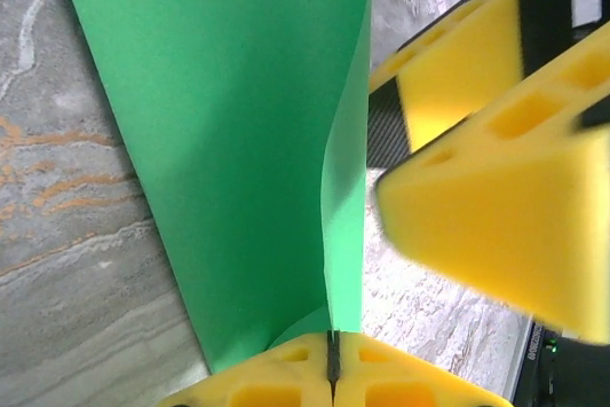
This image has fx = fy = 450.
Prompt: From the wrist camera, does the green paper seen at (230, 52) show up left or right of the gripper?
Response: I'd say left.

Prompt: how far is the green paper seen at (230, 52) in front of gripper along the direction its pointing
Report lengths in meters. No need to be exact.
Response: Approx. 0.04 m.

